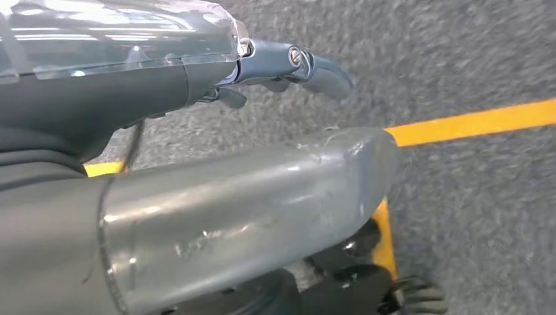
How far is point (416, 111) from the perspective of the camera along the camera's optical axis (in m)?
0.610

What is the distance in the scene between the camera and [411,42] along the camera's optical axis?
599 mm

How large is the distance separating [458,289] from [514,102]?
41.0 cm

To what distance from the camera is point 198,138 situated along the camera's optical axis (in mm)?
785

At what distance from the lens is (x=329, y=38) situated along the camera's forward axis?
650mm

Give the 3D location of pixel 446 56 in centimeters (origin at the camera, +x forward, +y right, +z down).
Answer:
(58.2, 34.8, -21.4)

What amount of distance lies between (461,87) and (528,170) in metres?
0.210

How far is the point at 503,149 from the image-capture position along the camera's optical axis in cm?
56.8

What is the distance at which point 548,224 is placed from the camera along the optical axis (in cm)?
56.0

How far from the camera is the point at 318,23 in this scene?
65.5 centimetres

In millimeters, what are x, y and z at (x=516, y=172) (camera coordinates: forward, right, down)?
(566, 482, 27)

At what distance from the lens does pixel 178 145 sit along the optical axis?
2.644ft

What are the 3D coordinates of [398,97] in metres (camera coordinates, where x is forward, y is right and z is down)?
(0.618, 0.265, -0.136)

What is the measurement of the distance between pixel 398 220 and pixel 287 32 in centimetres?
51.2

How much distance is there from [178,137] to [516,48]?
0.802m

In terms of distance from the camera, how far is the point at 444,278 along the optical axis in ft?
2.061

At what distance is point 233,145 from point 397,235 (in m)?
0.457

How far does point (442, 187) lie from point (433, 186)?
1.7 cm
